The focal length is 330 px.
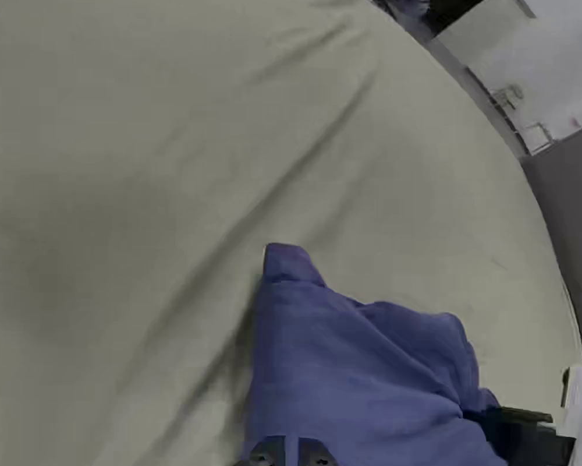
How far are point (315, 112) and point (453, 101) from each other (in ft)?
2.46

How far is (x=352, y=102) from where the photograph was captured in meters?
0.44

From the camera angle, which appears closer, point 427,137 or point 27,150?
point 27,150

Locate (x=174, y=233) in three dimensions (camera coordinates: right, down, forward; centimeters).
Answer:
(-7.6, -0.1, 21.1)

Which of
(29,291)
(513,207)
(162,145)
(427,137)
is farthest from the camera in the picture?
(513,207)

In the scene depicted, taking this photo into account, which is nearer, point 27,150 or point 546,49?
point 27,150

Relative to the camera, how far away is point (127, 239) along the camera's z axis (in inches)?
7.58

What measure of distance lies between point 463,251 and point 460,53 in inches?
286.80

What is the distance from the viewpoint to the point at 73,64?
223 millimetres

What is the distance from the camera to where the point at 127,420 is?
0.14 m

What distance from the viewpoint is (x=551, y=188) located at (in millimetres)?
1154

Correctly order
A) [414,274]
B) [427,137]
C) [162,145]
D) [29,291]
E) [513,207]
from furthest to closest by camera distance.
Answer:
[513,207], [427,137], [414,274], [162,145], [29,291]

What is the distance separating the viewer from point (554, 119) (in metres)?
5.89

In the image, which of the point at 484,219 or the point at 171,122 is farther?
the point at 484,219

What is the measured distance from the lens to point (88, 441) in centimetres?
12.8

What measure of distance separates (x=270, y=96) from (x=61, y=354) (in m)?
0.30

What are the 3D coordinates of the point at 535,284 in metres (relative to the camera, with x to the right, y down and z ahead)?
(0.587, 0.099, 0.651)

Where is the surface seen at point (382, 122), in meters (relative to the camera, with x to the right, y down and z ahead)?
(0.131, -0.166, 0.464)

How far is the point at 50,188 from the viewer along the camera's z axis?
17.7 centimetres

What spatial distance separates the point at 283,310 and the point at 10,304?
170 mm

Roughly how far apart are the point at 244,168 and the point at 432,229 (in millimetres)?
272

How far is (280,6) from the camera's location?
47.9cm

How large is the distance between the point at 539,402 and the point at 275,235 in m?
0.58
